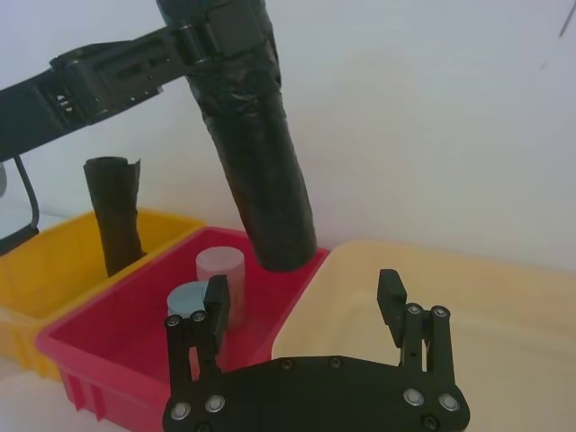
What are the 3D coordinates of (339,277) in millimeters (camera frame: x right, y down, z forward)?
(58, 72, 411)

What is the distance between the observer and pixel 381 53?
35.5cm

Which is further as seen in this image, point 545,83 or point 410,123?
point 410,123

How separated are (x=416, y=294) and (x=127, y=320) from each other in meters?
0.315

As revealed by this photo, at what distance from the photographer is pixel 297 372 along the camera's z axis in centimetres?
11.2

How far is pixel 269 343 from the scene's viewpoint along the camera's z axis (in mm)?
281

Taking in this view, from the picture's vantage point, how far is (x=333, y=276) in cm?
39.8

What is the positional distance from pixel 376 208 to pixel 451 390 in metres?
0.330

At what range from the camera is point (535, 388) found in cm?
31.6

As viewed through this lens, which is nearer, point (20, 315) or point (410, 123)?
point (20, 315)

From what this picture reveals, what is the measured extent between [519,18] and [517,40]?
0.017m

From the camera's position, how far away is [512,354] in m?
0.351

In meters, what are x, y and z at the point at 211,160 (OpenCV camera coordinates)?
(-0.107, -0.076, 0.488)

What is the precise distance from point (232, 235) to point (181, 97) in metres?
0.199

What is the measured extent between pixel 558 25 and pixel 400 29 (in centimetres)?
12.6

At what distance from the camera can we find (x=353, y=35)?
14.16 inches

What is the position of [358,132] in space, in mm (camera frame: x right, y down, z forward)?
(78, -93, 398)

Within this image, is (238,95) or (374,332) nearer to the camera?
(238,95)

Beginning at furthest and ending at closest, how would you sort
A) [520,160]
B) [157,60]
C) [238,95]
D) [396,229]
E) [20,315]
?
[396,229]
[520,160]
[20,315]
[238,95]
[157,60]

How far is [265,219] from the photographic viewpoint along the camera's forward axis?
0.620ft

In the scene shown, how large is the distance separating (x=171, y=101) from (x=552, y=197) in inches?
18.15

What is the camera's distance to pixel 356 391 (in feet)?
0.343

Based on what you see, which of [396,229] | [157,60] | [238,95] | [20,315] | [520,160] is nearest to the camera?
[157,60]
